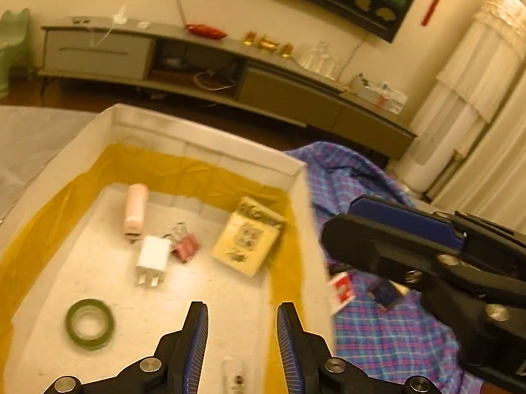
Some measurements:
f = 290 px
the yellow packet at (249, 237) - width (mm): 57
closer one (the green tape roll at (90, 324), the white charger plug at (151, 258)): green tape roll
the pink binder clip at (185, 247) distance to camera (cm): 32
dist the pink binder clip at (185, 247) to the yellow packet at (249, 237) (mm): 72
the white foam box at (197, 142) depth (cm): 29
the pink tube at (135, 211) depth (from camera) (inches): 12
